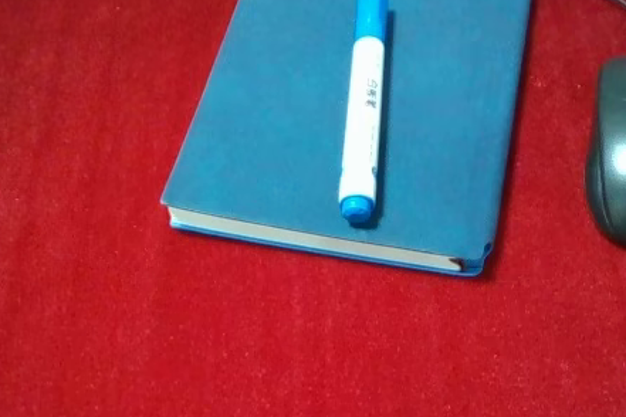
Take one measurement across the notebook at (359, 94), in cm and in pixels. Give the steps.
Physical span ~ 15.3 cm
Endpoints: (212, 71), (511, 119)
Apparent span = sqrt((511 - 212)**2 + (119 - 71)**2) = 303 px
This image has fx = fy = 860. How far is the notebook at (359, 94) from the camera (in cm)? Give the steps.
Distance from the camera = focal length * physical span / apparent span = 860 * 15.3 / 303 = 43.4 cm
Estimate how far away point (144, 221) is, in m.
0.425
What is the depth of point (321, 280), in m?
0.402
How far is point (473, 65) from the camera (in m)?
0.445
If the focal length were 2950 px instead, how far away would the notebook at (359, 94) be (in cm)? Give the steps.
Distance from the camera = focal length * physical span / apparent span = 2950 * 15.3 / 303 = 149.0 cm
